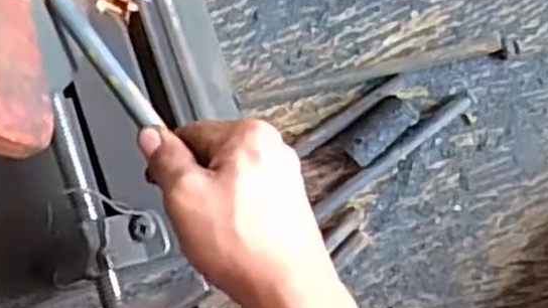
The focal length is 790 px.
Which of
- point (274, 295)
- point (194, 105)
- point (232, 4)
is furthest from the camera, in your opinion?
point (232, 4)

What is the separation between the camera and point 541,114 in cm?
56.0

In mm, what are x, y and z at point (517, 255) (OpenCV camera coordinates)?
(175, 73, 559)

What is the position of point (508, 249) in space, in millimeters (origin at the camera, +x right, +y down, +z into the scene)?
(169, 68, 561)

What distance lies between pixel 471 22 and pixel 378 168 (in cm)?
12.8

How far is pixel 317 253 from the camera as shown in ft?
1.247

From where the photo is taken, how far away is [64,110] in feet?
1.718

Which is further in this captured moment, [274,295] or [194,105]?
[194,105]

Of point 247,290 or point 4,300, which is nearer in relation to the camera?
point 247,290

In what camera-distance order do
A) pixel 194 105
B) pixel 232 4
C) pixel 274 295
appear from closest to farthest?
pixel 274 295 → pixel 194 105 → pixel 232 4

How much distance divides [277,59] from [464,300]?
0.226 meters

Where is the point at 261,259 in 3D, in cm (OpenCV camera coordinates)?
(-0.5, 4.7, 35.3)

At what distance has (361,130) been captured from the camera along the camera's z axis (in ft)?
1.883

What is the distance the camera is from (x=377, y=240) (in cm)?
57.9

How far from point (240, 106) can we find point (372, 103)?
0.101 metres

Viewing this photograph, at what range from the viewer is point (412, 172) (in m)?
0.576

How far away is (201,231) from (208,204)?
12 millimetres

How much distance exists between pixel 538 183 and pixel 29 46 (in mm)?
376

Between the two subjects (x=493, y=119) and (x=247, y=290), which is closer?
(x=247, y=290)

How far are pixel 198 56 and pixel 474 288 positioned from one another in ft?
0.848

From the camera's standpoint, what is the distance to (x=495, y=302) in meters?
0.562

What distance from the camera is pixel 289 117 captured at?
600mm

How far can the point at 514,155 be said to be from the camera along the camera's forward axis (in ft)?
1.845
